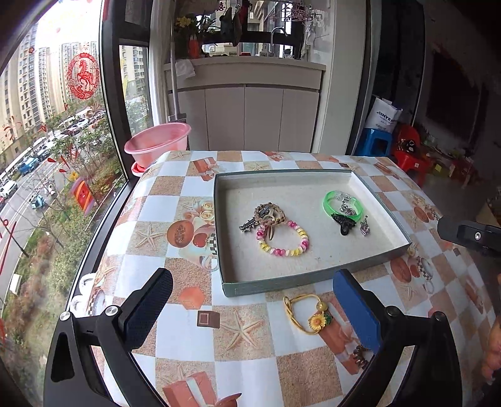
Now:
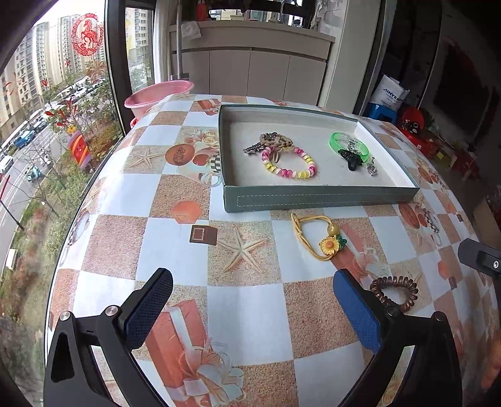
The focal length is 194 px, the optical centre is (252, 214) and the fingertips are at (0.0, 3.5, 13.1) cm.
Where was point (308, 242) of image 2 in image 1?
[298, 321]
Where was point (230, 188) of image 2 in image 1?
[228, 284]
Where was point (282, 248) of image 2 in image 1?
[275, 328]
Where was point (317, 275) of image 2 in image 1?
[305, 347]
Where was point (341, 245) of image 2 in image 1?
[328, 321]
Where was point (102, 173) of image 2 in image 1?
[110, 249]
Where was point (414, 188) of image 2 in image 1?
[406, 245]
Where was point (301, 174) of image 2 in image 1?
[294, 252]
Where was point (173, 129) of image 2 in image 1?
[172, 201]
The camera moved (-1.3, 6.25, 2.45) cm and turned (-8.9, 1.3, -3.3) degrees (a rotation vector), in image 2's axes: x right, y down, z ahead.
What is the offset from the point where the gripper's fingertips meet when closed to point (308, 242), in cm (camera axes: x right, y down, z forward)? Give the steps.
Match in image 1: (298, 321)
Lens distortion: too large to triangulate
Depth by eye ≈ 18.1 cm
Right of the camera ≈ 5.5 cm
Down from the camera ≈ 2.7 cm
From the fingertips = (right, down, depth) − fingertips = (5.5, 2.7, 18.1) − (0.0, 3.5, 13.1) = (5.5, -0.8, 5.0) cm
Between the fingers? no
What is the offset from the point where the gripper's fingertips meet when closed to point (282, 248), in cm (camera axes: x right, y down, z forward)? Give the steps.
Match in image 1: (275, 328)
Lens distortion: too large to triangulate
Depth by eye ≈ 17.5 cm
Right of the camera = (x − centre x) × depth / focal length = (282 − 252) × 17.5 / 194 = 2.7 cm
Down from the camera = (y − centre y) × depth / focal length = (248 − 214) × 17.5 / 194 = 3.1 cm
From the fingertips = (right, down, depth) − fingertips = (2.7, 3.1, 17.5) − (0.0, 3.5, 13.1) = (2.7, -0.4, 4.4) cm
Between the fingers? no
